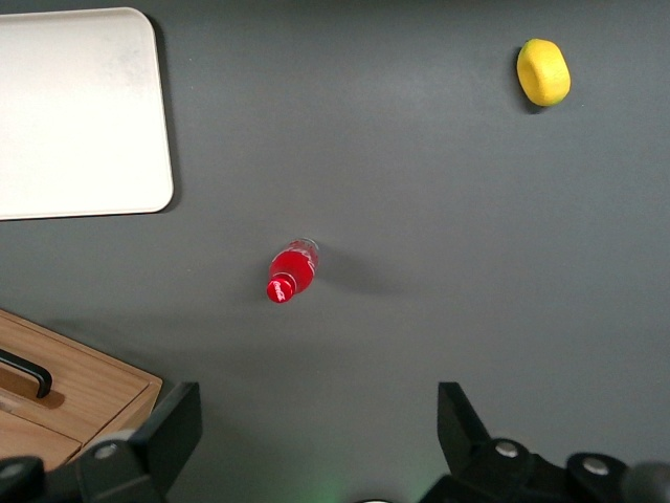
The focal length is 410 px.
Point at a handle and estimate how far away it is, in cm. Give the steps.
Position in the image: (13, 361)
Edges: (9, 352), (49, 391)
Size in pixels = sqrt((49 - 9)^2 + (391 - 352)^2) = 56 px
Real size: about 7.3 cm
Distance = focal length * real size / size in pixels = 410 * 7.3 / 56 = 53.4 cm
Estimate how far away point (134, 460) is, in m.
0.10
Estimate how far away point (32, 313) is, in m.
0.63
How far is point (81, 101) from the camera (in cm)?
56.2
